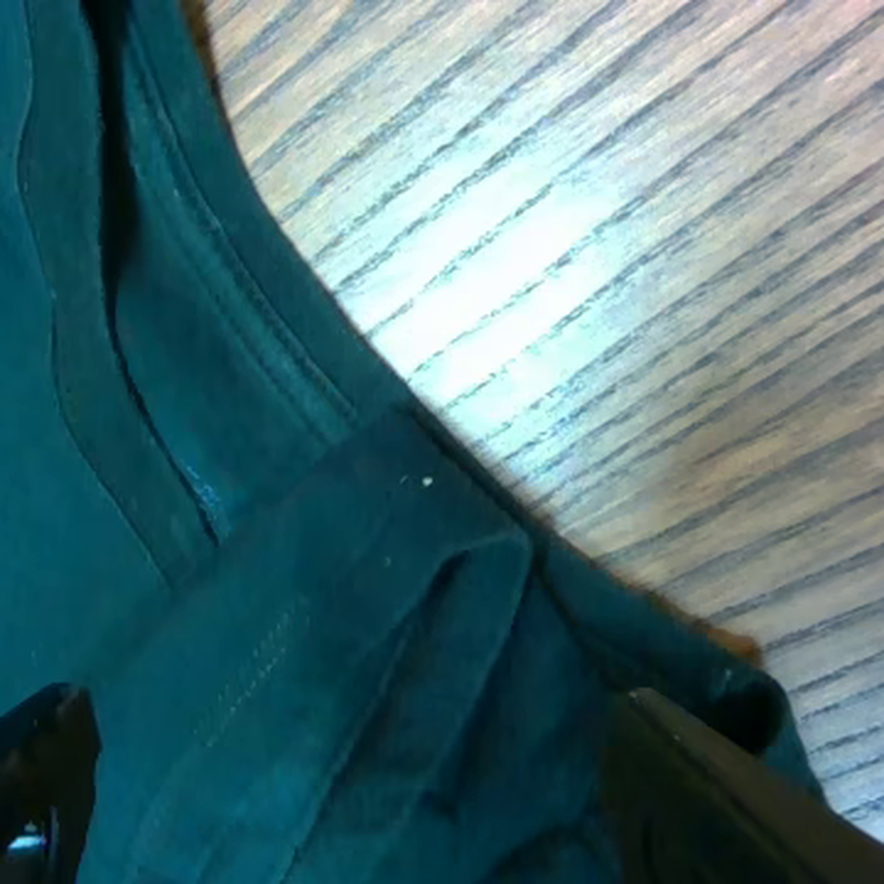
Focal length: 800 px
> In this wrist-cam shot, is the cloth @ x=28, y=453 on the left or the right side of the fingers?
I'd say left.
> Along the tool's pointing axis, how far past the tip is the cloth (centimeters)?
The cloth is 9.0 cm ahead.
